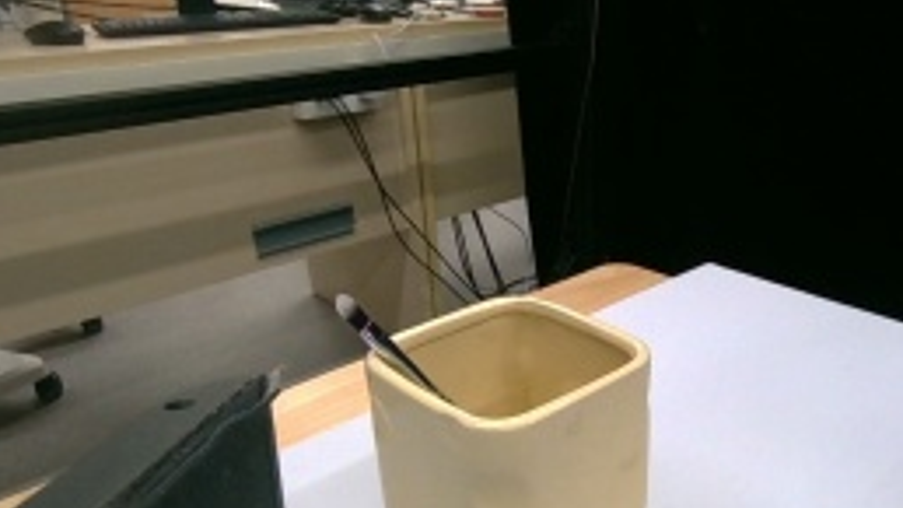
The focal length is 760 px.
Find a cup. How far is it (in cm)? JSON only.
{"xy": [509, 460], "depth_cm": 23.0}
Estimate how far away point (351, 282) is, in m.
2.01
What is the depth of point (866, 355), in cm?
49.3
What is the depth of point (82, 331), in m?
1.98
